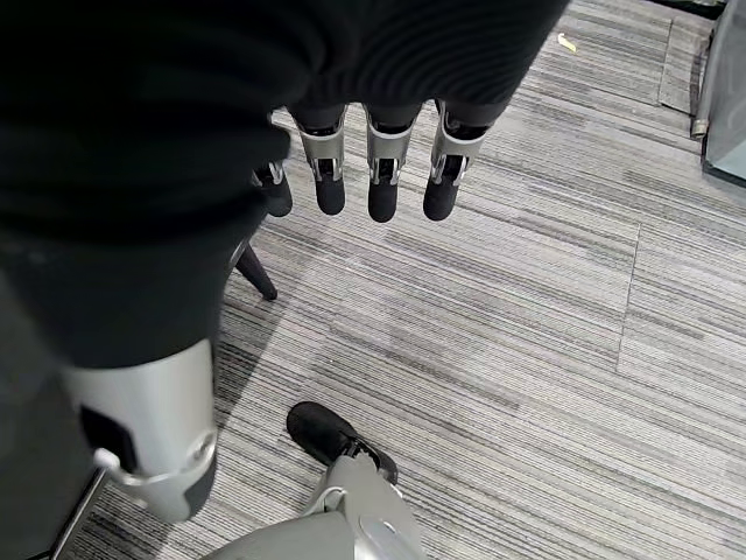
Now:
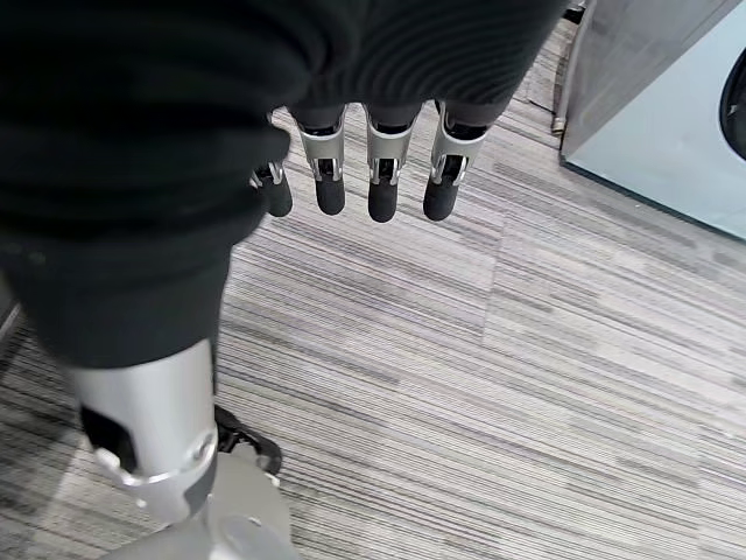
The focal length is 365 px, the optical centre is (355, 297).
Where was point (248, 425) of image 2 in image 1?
[364, 436]
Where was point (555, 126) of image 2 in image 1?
[695, 129]
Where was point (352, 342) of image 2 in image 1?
[466, 360]
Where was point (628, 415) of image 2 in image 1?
out of view
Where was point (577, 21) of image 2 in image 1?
[713, 17]
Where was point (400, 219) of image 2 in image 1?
[515, 233]
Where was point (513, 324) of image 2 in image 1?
[654, 351]
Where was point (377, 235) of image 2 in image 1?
[491, 250]
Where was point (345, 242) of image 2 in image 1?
[458, 257]
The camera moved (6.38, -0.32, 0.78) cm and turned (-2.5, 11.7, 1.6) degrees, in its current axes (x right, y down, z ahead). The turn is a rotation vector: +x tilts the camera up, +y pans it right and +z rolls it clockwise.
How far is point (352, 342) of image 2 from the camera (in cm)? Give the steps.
Match in image 1: (466, 360)
Lens distortion: small
Corrected for the turn = (466, 360) rotated by (2.5, -11.7, -1.6) degrees = (389, 340)
Parallax in x = 389 - 352 = 37 px
Pixels from centre = 389 - 355 = 34 px
Depth = (focal length * move right - pixels from centre * move ahead) / parallax = (365 * 6.38 - 34 * 0.78) / 37 = (2328.7 - 26.52) / 37 = 2302.18 / 37 = 62.2 cm
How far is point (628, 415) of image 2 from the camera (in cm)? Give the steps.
Match in image 1: out of view, so can't triangulate
Estimated depth: about 64.4 cm
